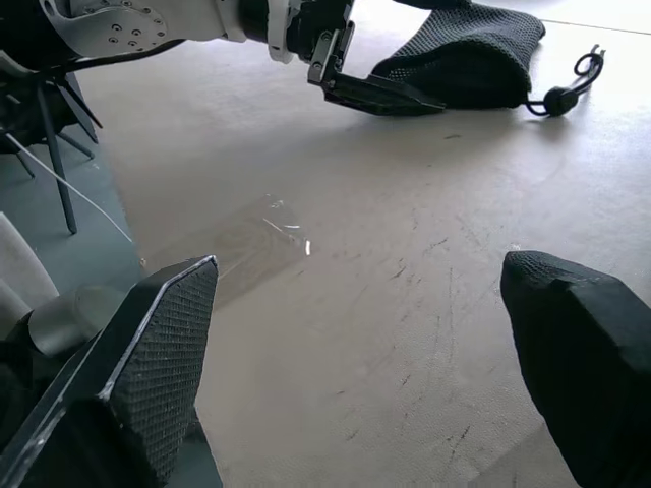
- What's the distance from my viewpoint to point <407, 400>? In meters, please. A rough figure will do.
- 0.14 m
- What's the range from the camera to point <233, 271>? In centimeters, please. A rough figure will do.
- 19 cm
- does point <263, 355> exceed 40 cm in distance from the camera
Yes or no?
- no
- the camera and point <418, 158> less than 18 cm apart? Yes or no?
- no
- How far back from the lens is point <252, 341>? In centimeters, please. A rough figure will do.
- 16 cm
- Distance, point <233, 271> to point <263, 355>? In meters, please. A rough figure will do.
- 0.05 m
